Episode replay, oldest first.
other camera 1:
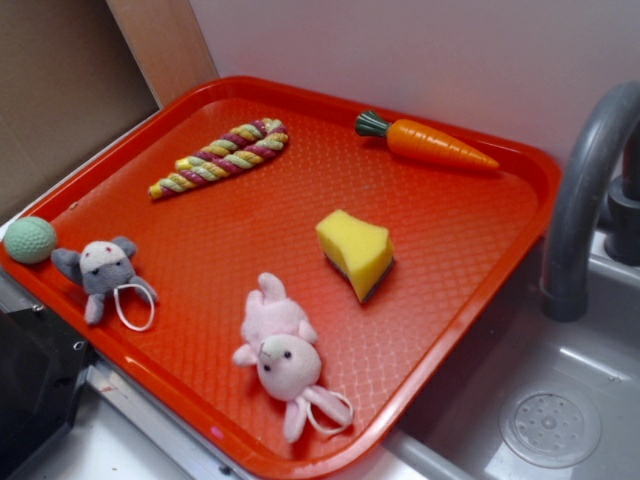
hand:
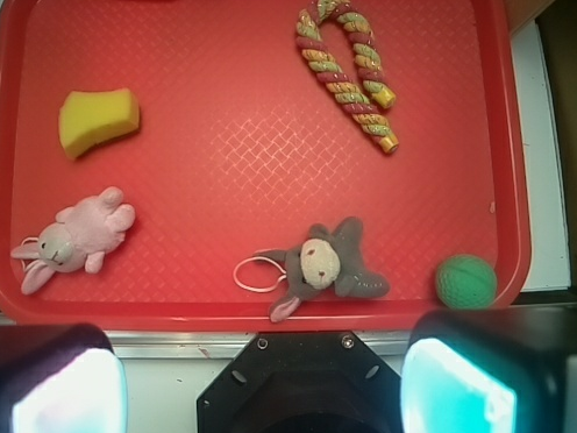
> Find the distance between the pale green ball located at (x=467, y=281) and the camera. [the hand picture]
0.291 m
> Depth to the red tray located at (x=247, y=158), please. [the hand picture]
0.316 m
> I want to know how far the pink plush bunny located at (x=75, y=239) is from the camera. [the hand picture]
0.277 m
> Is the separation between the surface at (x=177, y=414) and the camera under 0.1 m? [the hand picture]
No
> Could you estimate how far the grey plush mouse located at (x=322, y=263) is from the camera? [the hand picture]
0.278 m
